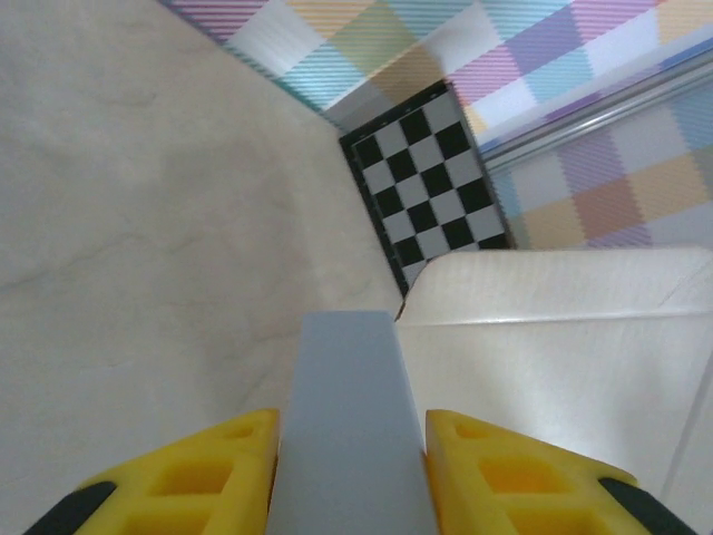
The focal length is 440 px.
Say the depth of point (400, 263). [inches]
26.4 inches

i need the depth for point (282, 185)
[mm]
525 millimeters

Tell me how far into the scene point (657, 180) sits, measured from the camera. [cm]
69.9 centimeters

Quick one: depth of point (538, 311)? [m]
0.158 meters

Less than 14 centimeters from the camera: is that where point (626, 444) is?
no

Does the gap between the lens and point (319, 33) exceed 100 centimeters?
no

